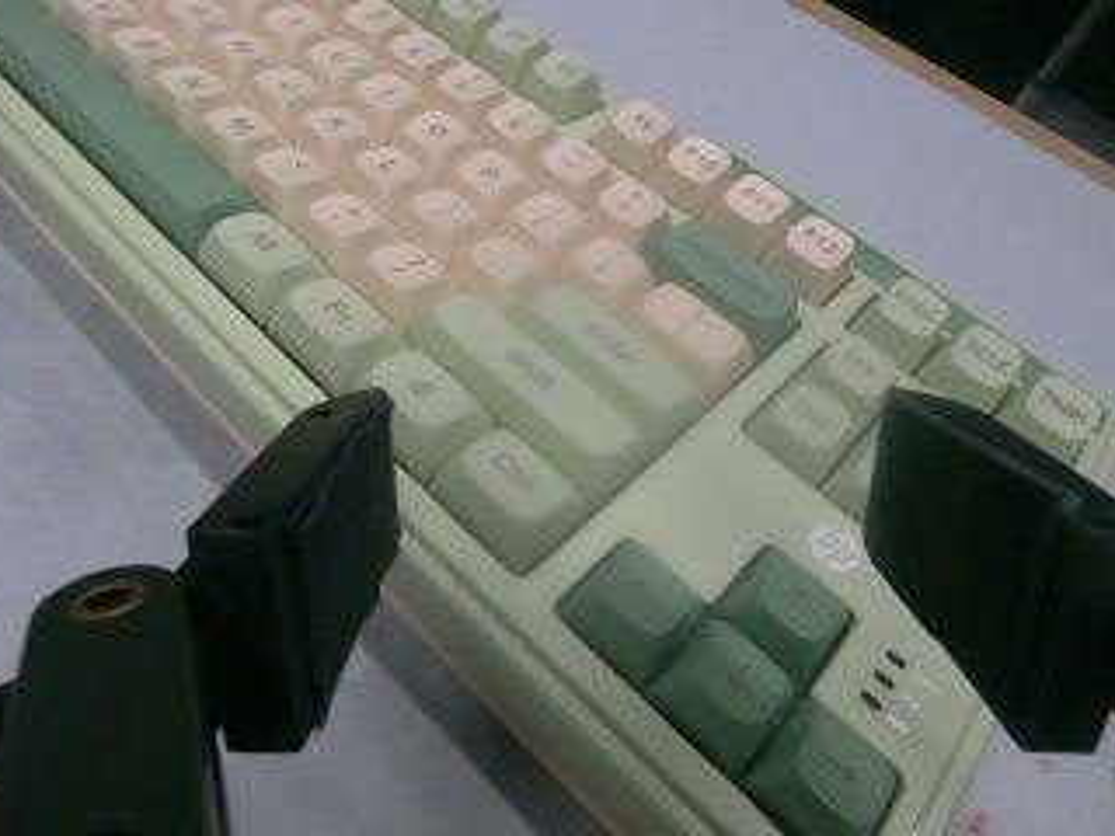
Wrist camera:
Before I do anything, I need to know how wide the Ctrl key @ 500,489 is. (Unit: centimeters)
About 2.2 centimeters.
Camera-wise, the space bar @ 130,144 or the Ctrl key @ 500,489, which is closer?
The Ctrl key.
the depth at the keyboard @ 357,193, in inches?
About 6.7 inches.
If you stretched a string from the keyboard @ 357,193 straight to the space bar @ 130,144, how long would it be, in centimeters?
About 4.7 centimeters.
